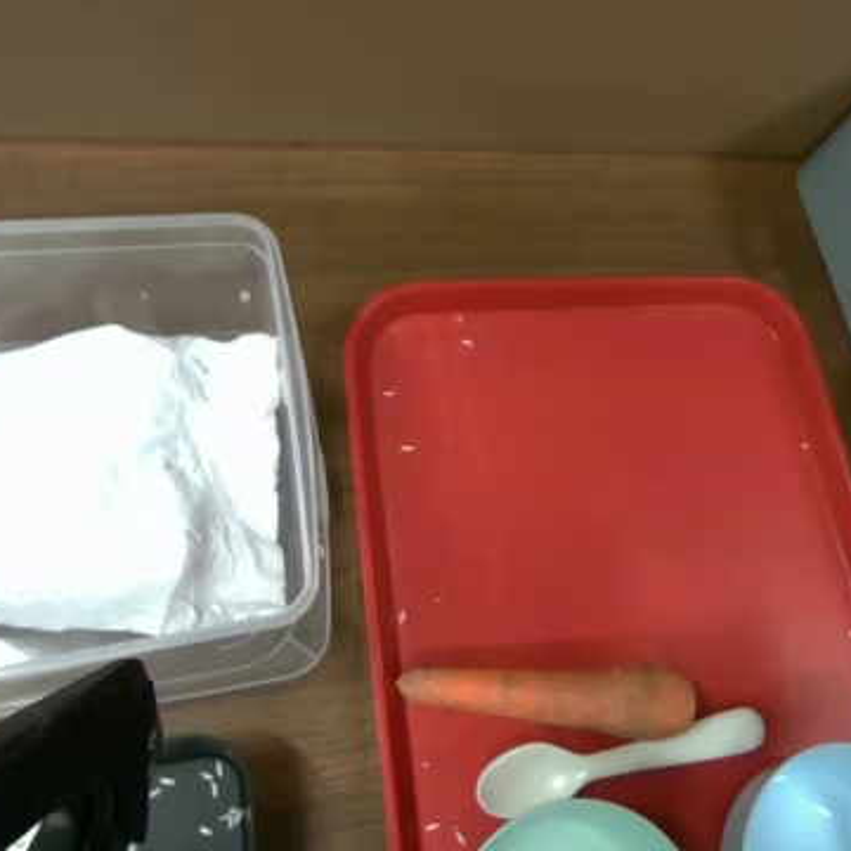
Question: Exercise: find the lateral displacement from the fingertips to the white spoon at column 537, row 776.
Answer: Right: 0.1 cm.

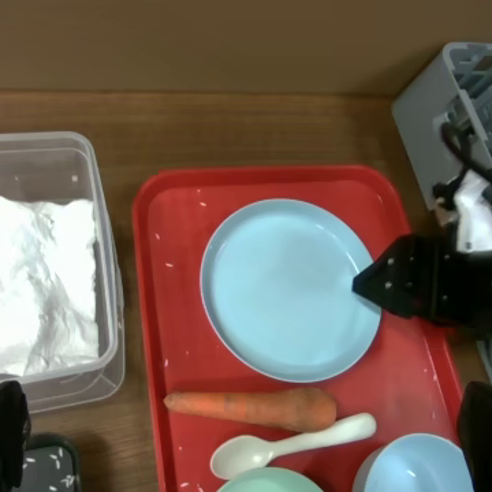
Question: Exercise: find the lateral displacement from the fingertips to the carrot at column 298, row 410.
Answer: Right: 4.3 cm.

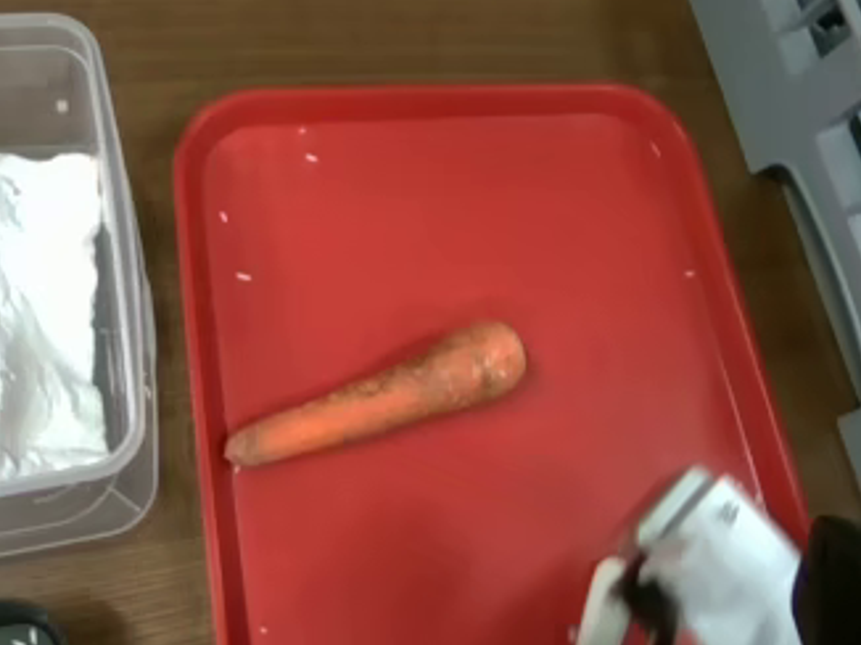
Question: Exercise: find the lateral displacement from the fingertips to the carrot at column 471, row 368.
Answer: Right: 3.9 cm.

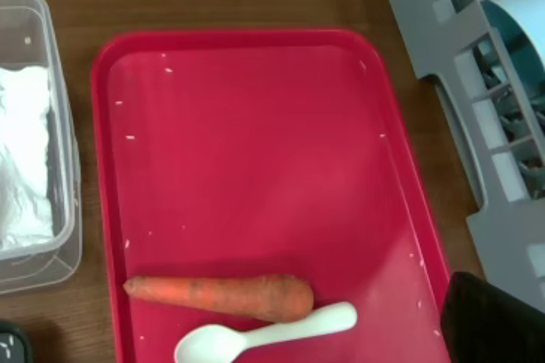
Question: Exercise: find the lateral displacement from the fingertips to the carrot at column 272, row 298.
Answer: Right: 4.7 cm.

